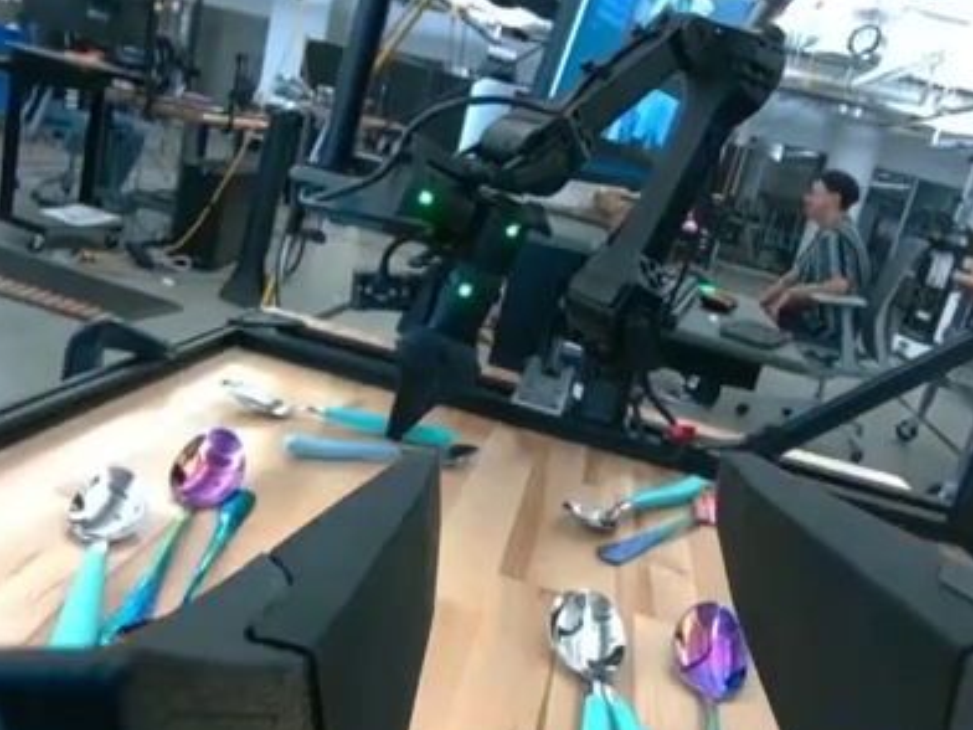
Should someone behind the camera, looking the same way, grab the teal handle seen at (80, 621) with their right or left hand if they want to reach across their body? right
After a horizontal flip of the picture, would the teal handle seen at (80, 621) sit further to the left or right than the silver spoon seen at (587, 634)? right
